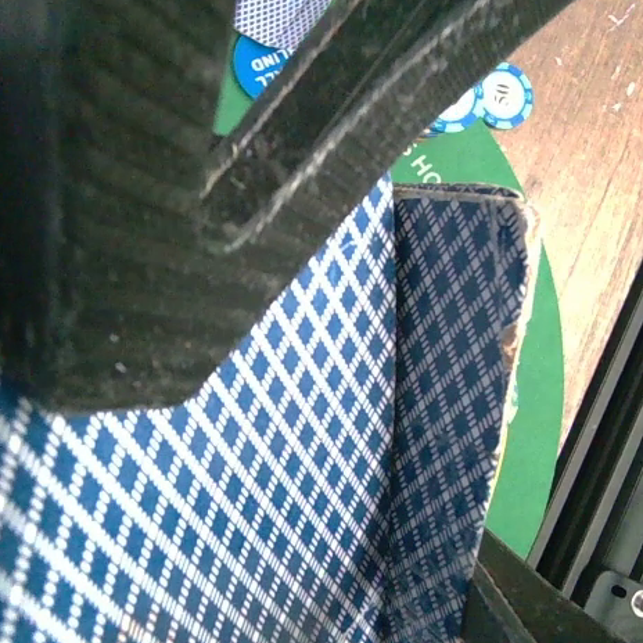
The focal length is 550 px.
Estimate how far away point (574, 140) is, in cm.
33.3
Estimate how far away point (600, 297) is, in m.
0.335
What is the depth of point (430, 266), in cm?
6.6
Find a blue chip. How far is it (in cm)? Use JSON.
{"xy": [257, 63], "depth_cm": 29.5}
